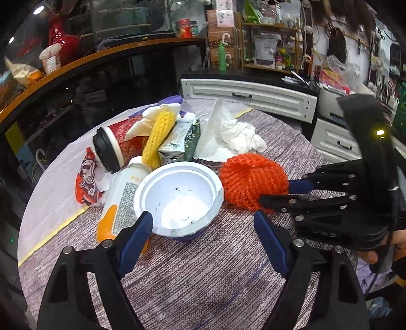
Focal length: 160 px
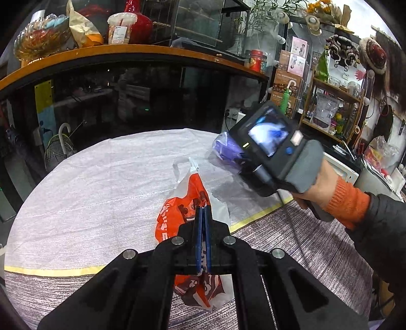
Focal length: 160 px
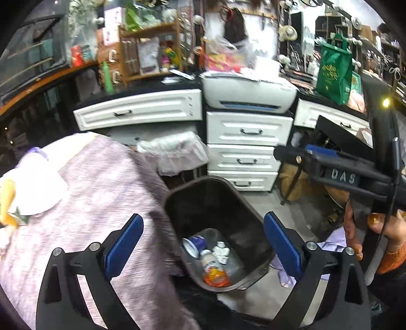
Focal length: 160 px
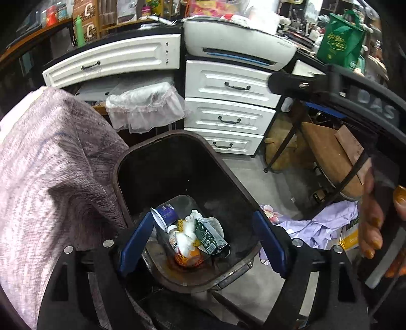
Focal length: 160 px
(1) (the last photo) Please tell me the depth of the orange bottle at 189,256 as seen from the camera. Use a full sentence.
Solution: From the look of it, the orange bottle at 189,256 is 40.5 centimeters from the camera.
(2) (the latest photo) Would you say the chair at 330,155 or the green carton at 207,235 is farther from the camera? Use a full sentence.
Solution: In terms of distance to the camera, between the chair at 330,155 and the green carton at 207,235 the larger belongs to the chair.
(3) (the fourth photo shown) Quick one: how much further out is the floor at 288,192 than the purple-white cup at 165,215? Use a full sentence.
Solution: From the viewpoint, the floor at 288,192 is farther than the purple-white cup at 165,215 by approximately 43.5 centimeters.
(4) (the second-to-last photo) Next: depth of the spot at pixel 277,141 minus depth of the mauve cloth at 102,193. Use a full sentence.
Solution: Along the optical axis, the spot at pixel 277,141 is offset behind the mauve cloth at 102,193 by 54.8 centimeters.
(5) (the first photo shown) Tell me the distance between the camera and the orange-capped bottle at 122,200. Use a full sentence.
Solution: The depth of the orange-capped bottle at 122,200 is 15.0 centimeters.
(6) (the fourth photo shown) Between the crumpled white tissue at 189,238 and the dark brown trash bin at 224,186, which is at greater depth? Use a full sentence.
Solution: Of the crumpled white tissue at 189,238 and the dark brown trash bin at 224,186, the more distant from the viewpoint is the crumpled white tissue.
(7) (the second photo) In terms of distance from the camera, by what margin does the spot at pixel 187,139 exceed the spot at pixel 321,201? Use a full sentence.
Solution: The spot at pixel 187,139 sits deeper in the scene than the spot at pixel 321,201, by 27.7 centimeters.
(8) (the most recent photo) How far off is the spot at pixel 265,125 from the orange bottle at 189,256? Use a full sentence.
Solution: distance from the orange bottle at 189,256 to the spot at pixel 265,125 is roughly 69.5 centimeters
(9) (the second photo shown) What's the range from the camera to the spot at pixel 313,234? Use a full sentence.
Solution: Relative to the camera, the spot at pixel 313,234 sits at a depth of 22.3 centimeters.
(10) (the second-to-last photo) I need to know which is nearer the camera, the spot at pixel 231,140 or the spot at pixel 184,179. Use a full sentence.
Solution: Between the spot at pixel 231,140 and the spot at pixel 184,179, the one more in the foreground is the spot at pixel 231,140.
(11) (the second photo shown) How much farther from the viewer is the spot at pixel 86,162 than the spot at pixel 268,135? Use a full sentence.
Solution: The distance from the camera to the spot at pixel 86,162 exceeds that to the spot at pixel 268,135 by 12.2 centimeters.
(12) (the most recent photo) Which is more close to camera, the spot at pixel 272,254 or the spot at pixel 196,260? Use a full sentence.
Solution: Of the spot at pixel 272,254 and the spot at pixel 196,260, the camera is closer to the spot at pixel 272,254.
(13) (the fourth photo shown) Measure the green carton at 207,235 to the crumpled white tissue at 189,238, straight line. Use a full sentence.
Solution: The distance of the green carton at 207,235 from the crumpled white tissue at 189,238 is about 6.0 centimeters.
